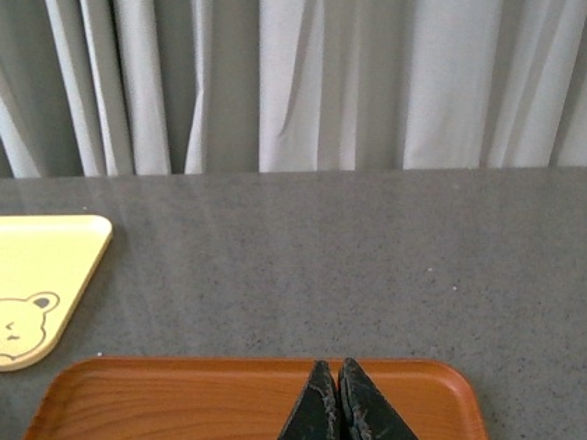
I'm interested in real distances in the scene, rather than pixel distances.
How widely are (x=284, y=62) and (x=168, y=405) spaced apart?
0.40 meters

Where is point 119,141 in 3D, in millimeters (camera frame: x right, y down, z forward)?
(-220, -98, 708)

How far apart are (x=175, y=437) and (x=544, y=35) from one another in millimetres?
546

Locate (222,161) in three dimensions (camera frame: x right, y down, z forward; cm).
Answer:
(-9.2, -7.6, 73.4)

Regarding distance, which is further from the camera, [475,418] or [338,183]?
[338,183]

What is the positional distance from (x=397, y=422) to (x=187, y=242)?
20.85 inches

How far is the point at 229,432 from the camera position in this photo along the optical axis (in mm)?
377

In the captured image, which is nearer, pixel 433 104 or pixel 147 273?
pixel 147 273

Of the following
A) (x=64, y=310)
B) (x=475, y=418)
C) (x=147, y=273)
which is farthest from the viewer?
(x=147, y=273)

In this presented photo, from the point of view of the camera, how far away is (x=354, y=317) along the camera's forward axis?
1.581 ft

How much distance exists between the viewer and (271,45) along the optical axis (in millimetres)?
628

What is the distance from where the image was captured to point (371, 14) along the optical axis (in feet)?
2.05

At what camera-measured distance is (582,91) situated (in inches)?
26.05

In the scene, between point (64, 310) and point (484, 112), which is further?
point (484, 112)

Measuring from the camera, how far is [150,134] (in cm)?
70.2

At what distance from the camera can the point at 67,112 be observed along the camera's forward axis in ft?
2.34

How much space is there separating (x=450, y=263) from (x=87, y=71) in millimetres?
467

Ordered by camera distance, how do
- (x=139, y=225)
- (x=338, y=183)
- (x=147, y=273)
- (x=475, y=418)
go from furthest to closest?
(x=338, y=183) → (x=139, y=225) → (x=147, y=273) → (x=475, y=418)

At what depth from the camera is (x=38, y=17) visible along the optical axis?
65.5cm

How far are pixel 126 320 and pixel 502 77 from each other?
48.7 centimetres

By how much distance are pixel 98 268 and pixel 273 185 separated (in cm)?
24.5

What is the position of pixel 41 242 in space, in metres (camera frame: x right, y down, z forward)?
(-0.271, 0.024, 0.595)

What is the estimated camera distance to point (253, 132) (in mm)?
716
